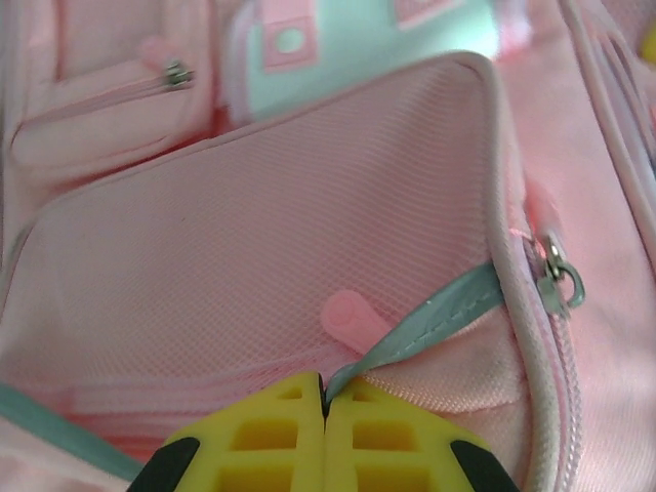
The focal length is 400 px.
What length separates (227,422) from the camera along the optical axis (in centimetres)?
6.9

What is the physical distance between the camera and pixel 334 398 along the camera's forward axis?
78 mm

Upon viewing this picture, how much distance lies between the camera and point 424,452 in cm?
6.1

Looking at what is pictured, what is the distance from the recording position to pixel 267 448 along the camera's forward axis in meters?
0.07

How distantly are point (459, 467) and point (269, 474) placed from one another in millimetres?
28

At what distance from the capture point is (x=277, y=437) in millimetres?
73

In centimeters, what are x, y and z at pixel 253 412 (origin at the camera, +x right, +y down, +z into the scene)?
(-1.2, 3.0, 7.3)

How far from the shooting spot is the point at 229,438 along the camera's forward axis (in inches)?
2.58

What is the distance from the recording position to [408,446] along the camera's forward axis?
0.229ft

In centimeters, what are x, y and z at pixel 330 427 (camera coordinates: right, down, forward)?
(0.2, 3.0, 6.8)

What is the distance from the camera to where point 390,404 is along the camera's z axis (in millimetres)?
76

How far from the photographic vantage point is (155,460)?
0.06 meters

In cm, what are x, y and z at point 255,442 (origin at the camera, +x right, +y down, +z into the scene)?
(-1.2, 3.5, 7.3)

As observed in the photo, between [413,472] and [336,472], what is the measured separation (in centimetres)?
1.2
